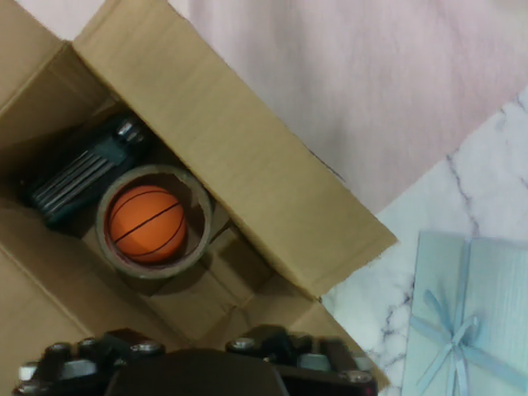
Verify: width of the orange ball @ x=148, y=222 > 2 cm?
yes
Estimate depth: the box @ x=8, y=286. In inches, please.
about 10.9 in
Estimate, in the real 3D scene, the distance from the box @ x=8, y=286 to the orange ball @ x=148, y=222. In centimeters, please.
about 11.4 cm
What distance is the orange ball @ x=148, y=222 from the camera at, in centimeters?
about 36.4 cm
